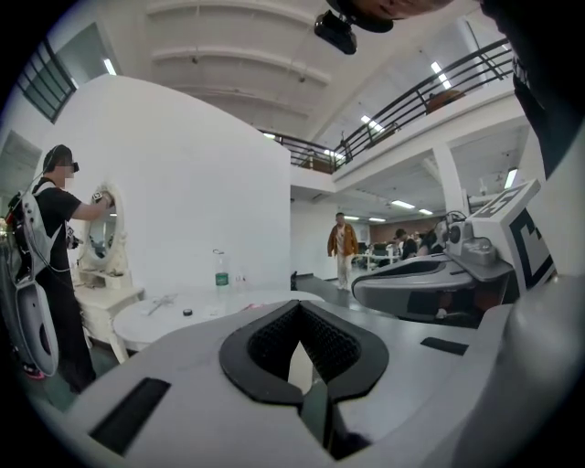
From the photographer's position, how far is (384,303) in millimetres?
107

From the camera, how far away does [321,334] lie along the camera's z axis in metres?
0.079

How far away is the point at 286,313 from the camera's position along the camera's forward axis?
0.091 m

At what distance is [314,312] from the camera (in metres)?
0.090
